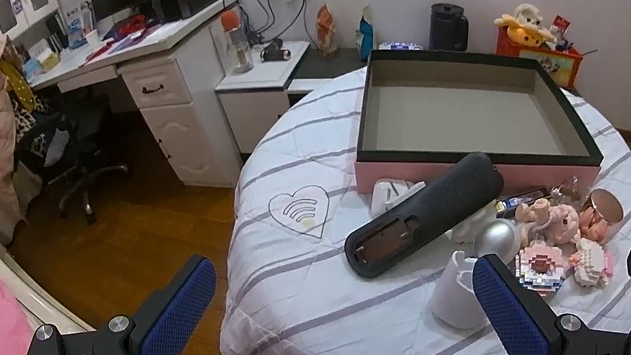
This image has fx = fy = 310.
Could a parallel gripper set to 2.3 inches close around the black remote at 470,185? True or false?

true

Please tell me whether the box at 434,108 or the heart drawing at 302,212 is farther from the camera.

box

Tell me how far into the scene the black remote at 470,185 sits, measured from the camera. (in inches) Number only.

9

